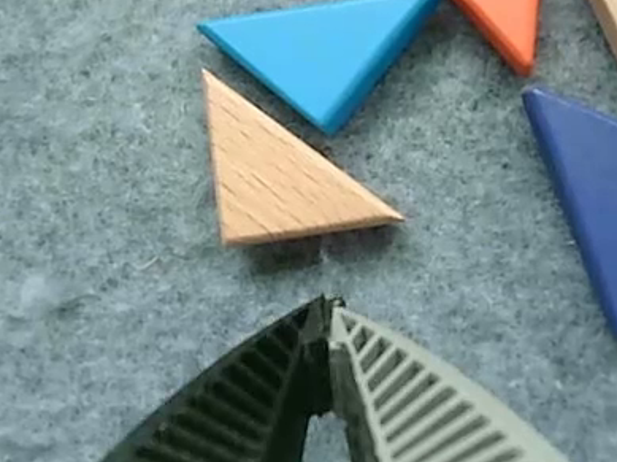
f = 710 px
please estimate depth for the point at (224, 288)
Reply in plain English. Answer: The distance from the camera to the point at (224, 288) is 145 millimeters.
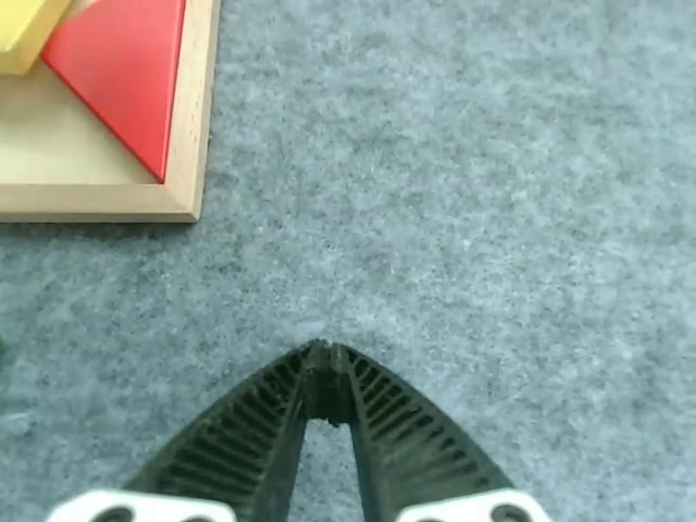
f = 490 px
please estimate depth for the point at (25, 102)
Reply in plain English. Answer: The distance from the camera to the point at (25, 102) is 167 millimeters.
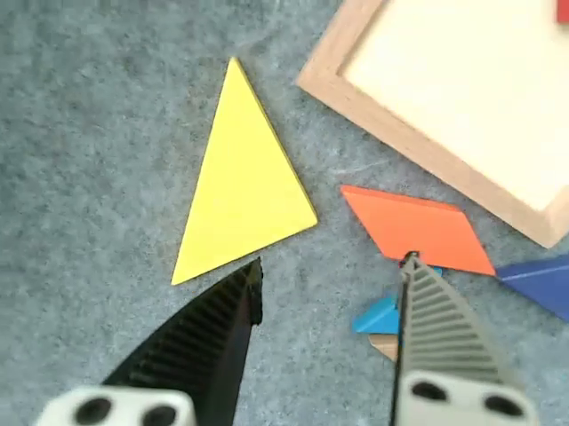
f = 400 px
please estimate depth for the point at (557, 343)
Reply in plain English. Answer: The distance from the camera to the point at (557, 343) is 194 millimeters.
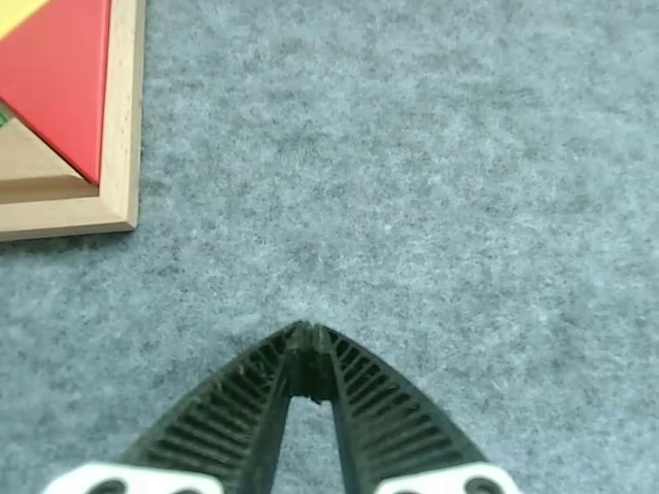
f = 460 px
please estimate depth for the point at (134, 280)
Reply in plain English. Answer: The distance from the camera to the point at (134, 280) is 153 millimeters.
